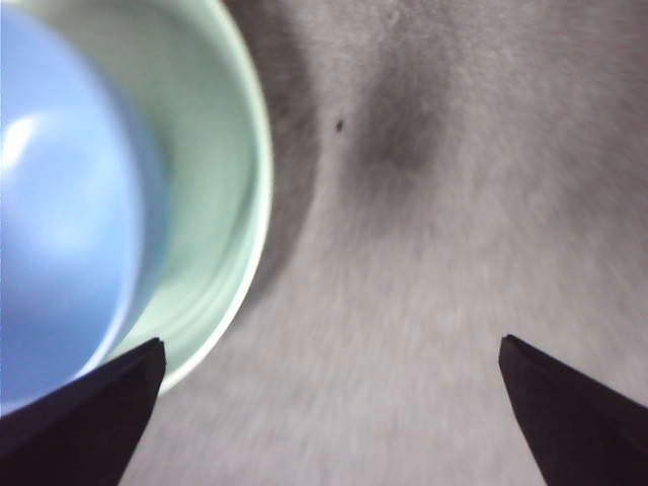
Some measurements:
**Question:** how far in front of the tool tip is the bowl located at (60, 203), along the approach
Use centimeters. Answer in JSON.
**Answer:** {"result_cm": 9.7}

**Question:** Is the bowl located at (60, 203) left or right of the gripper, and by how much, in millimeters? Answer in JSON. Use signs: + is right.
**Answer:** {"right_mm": -124}

